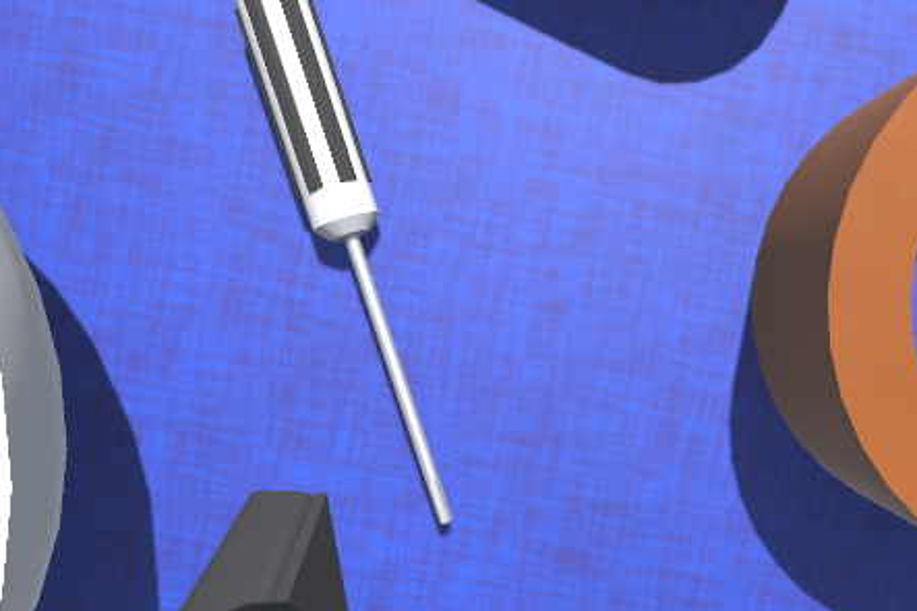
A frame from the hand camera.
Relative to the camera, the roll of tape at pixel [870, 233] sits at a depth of 13.8 centimeters.
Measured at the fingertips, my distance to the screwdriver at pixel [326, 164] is 11.7 centimeters.
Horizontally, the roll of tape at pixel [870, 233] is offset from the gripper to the right.
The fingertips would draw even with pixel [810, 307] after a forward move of 7.0 centimeters.
